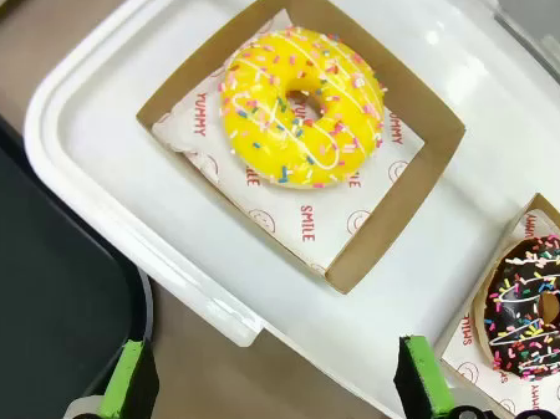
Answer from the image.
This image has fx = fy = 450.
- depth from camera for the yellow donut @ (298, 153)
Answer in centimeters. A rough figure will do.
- roughly 23 cm
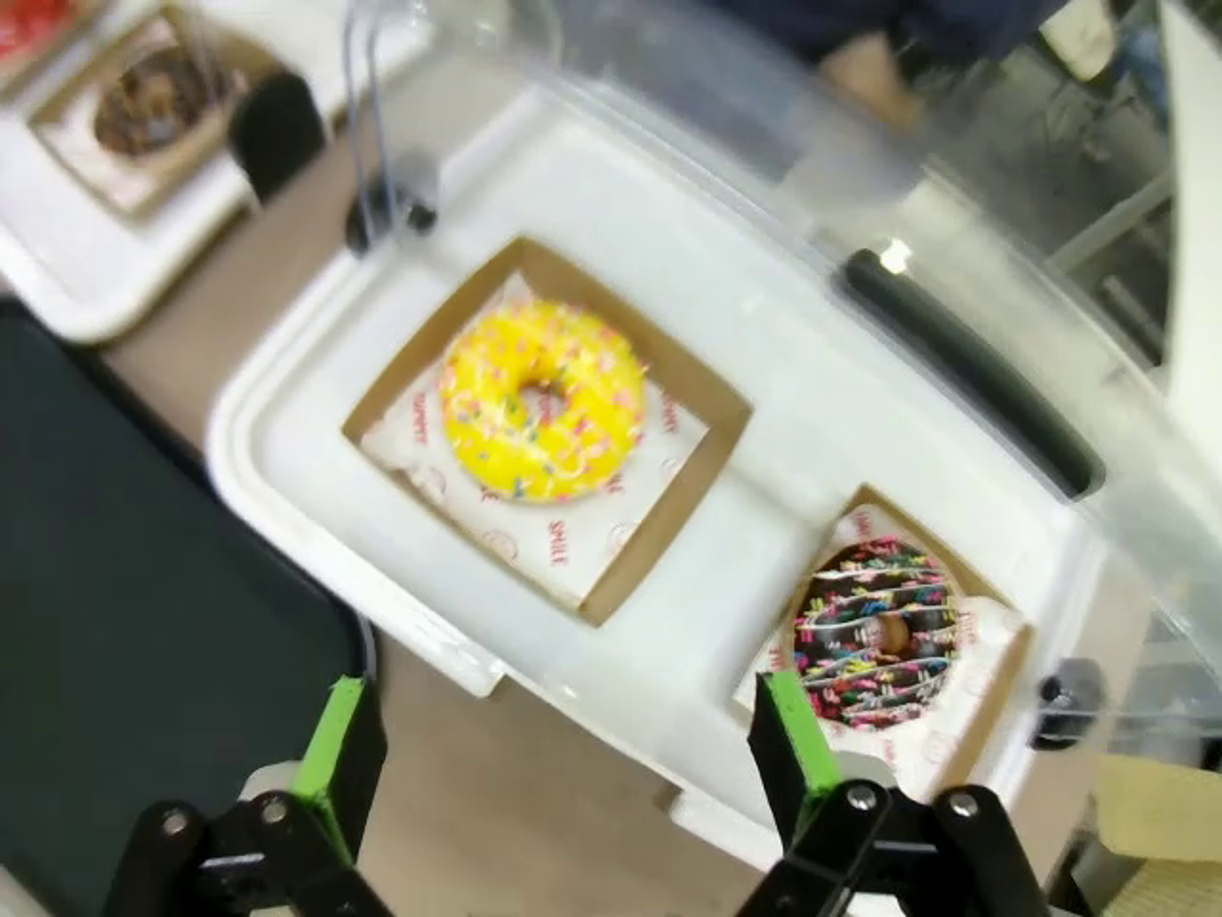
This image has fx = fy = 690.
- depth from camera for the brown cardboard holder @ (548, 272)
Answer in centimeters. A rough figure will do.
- roughly 32 cm
